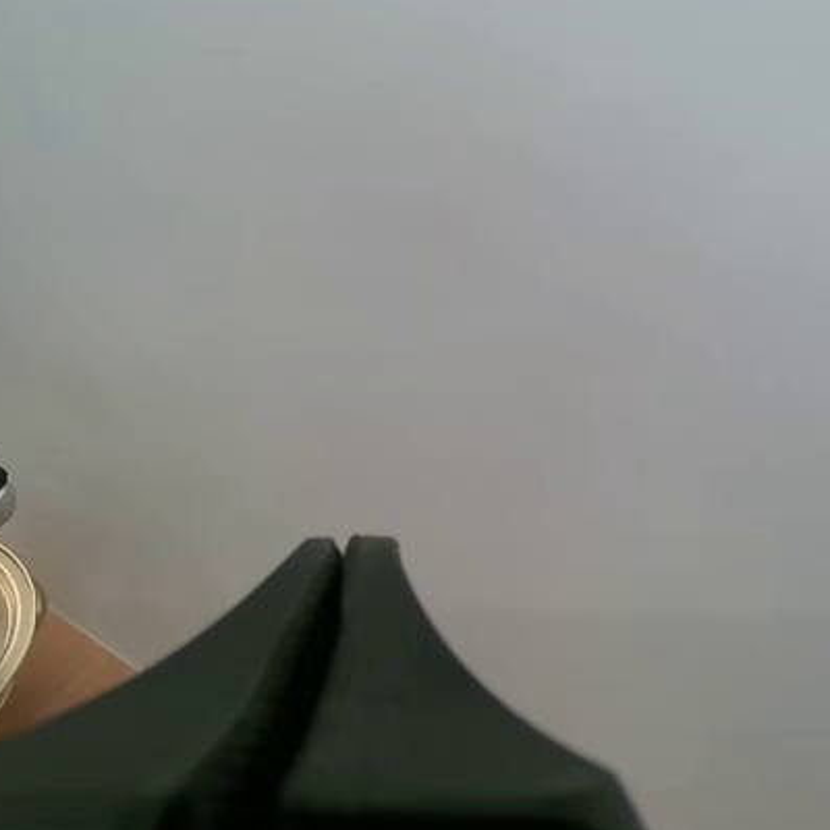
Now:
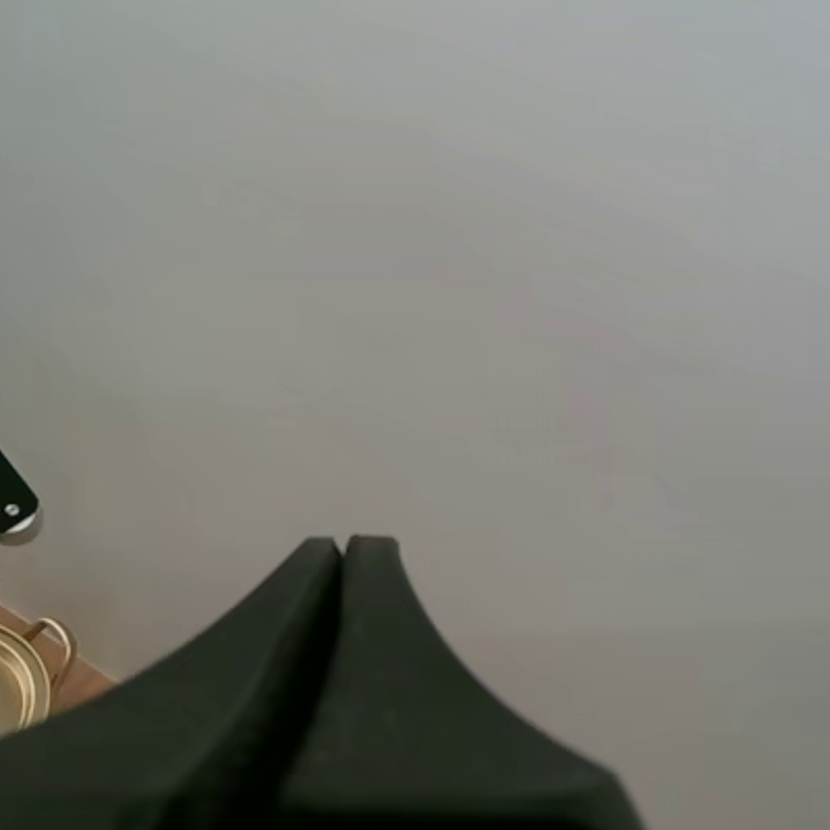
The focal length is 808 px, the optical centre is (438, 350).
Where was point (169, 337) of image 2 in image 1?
[150, 285]
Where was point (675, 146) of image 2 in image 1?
[699, 101]
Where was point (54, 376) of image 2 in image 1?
[31, 322]
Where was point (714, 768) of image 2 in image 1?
[700, 755]
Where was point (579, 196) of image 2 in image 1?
[592, 152]
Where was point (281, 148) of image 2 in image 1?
[273, 87]
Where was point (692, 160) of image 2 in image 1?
[717, 118]
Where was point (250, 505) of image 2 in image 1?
[231, 464]
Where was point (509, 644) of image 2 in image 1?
[494, 619]
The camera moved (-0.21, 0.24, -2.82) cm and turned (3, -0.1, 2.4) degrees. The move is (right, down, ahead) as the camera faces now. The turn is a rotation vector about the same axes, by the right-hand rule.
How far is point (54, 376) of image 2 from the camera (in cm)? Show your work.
Same point in image 1: (31, 322)
Lens distortion: small
Corrected for the turn = (31, 322) rotated by (-3, 0.1, -2.4) degrees = (33, 381)
Parallax in x = 33 - 54 = -21 px
Pixels from centre = 33 - 438 = -405 px
Depth = (focal length * move right - pixels from centre * move ahead) / parallax = (808 * (-0.21) - (-405) * (-2.82)) / (-21) = (-169.68 - 1142.1) / (-21) = -1311.78 / (-21) = 62.5 cm
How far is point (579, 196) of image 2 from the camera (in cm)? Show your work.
Same point in image 1: (592, 152)
Lens distortion: small
Corrected for the turn = (592, 152) rotated by (-3, 0.1, -2.4) degrees = (584, 190)
Parallax in y = 190 - 196 = -6 px, too small to triangulate
Depth: about 42.9 cm
